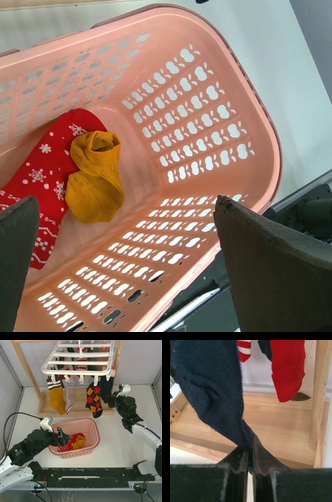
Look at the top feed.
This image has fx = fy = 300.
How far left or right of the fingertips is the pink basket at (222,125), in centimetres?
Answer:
Roughly 9.9 centimetres to the right for the pink basket at (222,125).
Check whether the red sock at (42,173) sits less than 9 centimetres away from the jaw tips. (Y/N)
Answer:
N.
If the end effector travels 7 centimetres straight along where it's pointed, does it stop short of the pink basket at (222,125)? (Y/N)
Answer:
Y.
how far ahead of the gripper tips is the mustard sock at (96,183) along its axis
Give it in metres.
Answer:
0.124 metres along the approach axis.
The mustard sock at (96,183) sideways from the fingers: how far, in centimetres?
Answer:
From here, 3.6 centimetres to the left.
